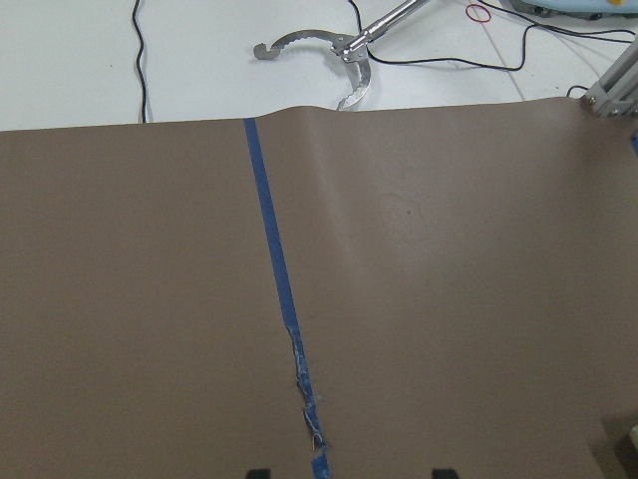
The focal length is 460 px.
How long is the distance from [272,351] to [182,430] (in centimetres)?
7.6

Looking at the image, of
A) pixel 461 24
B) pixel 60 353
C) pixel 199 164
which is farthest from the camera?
pixel 461 24

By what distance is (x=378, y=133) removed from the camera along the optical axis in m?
0.438

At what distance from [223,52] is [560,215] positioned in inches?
17.55

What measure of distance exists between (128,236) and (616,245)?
1.384ft

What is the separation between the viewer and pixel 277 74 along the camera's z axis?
59.8 centimetres

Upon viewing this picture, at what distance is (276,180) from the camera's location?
1.295ft

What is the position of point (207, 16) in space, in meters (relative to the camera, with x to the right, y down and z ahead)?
(-0.151, -0.306, 0.627)

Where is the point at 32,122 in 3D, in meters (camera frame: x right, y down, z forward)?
(-0.313, -0.131, 0.503)

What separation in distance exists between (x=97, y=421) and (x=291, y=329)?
0.137 m

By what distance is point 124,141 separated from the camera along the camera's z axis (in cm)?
38.8

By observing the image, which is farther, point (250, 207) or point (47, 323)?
point (250, 207)

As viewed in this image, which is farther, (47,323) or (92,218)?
(92,218)

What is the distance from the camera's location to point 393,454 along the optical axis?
0.308 m

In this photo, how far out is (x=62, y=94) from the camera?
528mm

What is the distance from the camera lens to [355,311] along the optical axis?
352 millimetres

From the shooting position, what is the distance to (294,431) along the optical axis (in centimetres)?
30.5

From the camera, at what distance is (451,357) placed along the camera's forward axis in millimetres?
347

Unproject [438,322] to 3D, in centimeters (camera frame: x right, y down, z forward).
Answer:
(9.2, 6.2, 35.8)

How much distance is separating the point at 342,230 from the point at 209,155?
0.427 feet

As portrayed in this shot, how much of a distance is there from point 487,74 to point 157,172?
50.8cm

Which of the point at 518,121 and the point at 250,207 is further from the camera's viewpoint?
the point at 518,121

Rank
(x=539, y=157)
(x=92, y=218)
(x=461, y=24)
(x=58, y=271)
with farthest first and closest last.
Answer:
1. (x=461, y=24)
2. (x=539, y=157)
3. (x=92, y=218)
4. (x=58, y=271)
